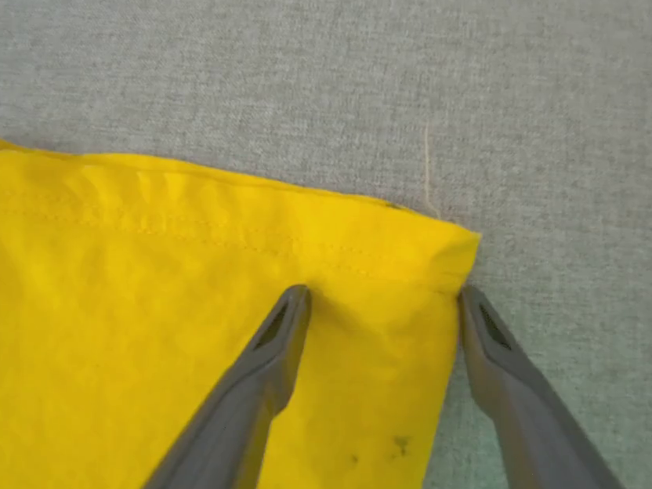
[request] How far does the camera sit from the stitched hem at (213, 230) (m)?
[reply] The depth is 0.116 m.
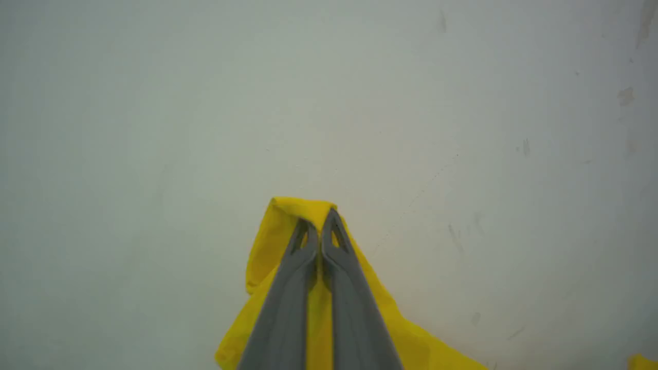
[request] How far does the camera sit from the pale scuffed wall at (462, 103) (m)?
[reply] The depth is 0.272 m.
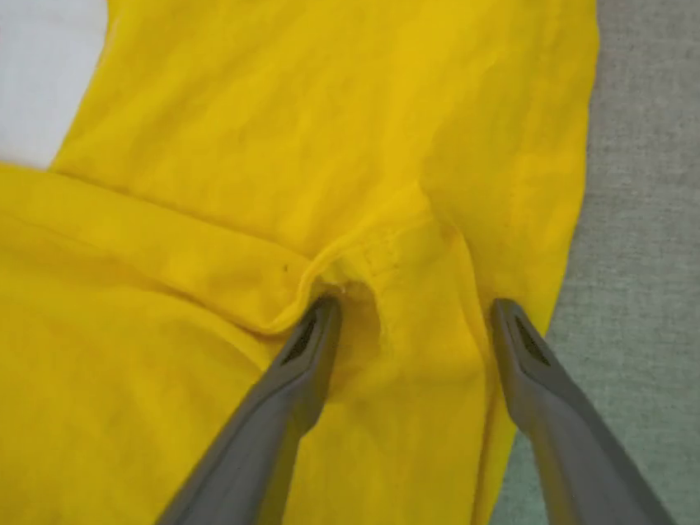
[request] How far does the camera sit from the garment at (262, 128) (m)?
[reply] The depth is 0.114 m.
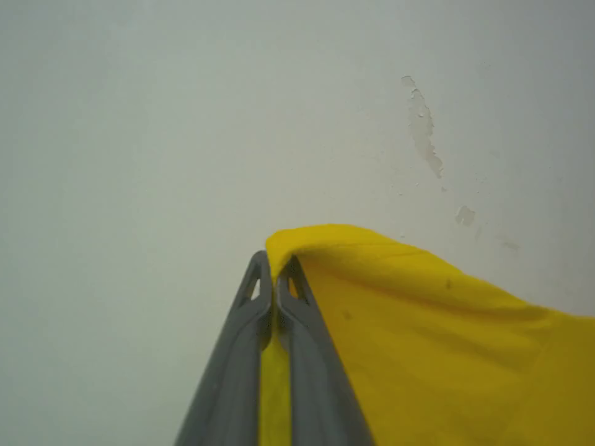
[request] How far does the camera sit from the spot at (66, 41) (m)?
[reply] The depth is 0.267 m.
